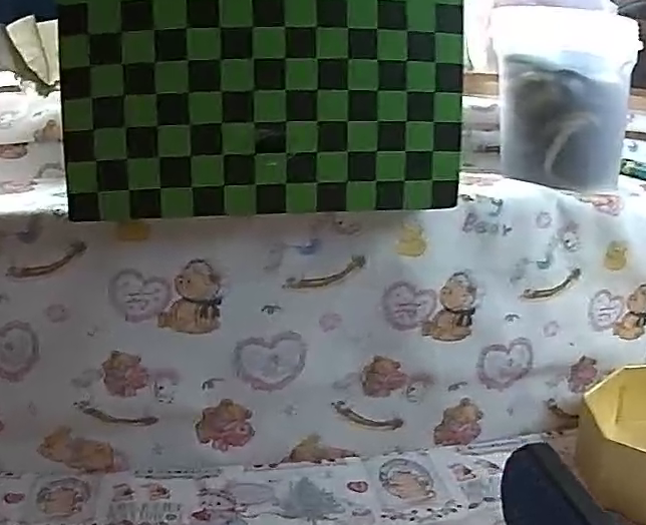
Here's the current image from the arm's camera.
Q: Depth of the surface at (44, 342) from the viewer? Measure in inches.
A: About 10.7 inches.
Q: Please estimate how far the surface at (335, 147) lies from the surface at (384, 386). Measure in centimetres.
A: It's about 13.3 centimetres.
